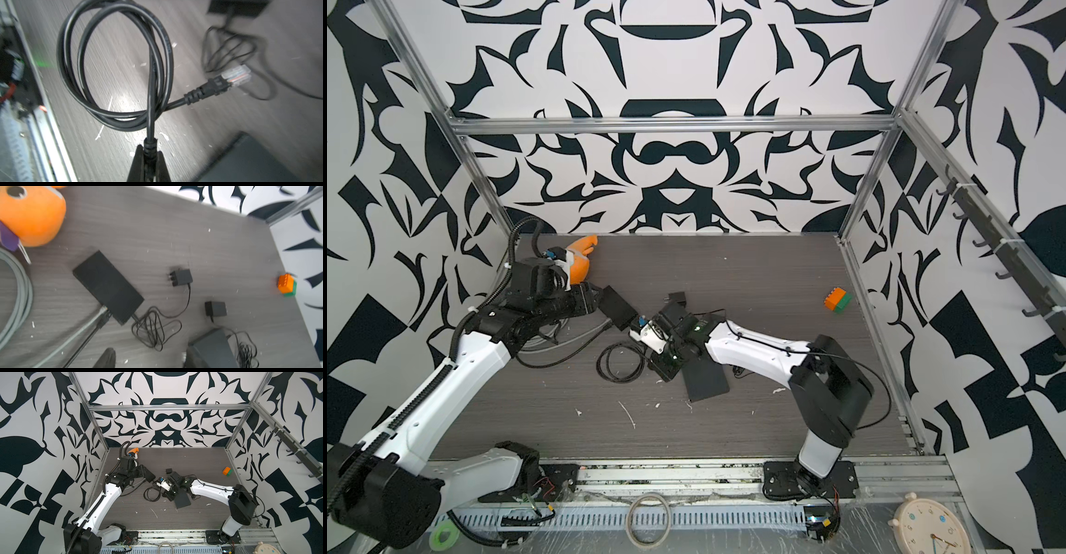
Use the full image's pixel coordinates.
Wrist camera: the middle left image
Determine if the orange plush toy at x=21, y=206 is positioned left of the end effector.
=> yep
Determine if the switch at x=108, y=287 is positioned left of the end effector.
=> yep
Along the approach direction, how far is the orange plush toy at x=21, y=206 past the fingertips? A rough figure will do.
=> ~17 cm
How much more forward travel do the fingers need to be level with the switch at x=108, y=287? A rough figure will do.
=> ~19 cm
